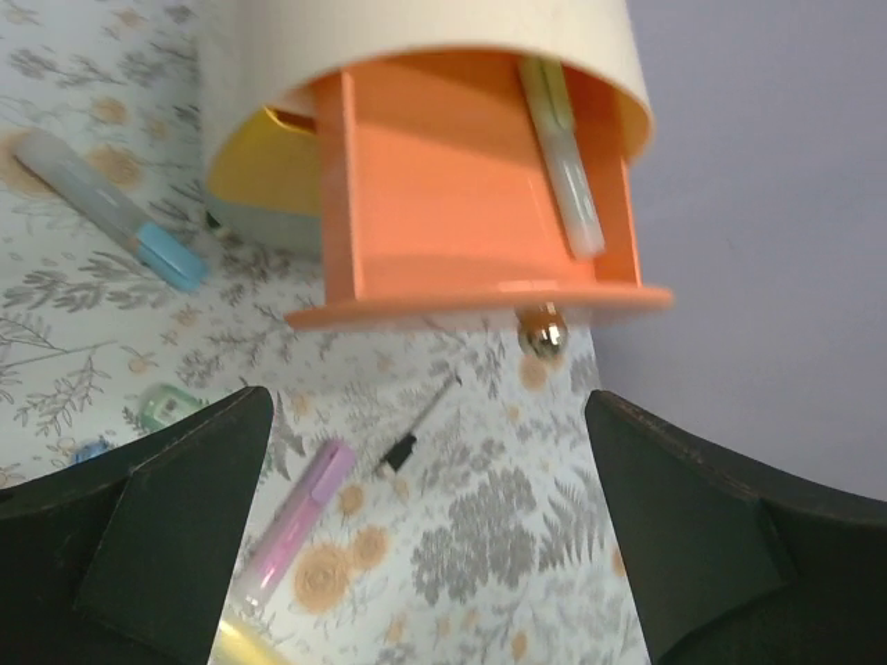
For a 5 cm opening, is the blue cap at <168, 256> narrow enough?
yes
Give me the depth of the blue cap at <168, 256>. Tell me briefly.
Approximately 33.2 cm.
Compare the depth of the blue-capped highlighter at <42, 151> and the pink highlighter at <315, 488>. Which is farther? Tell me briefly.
That's the pink highlighter.
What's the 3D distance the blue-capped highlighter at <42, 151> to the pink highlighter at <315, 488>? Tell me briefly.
It comes to 25.8 cm.
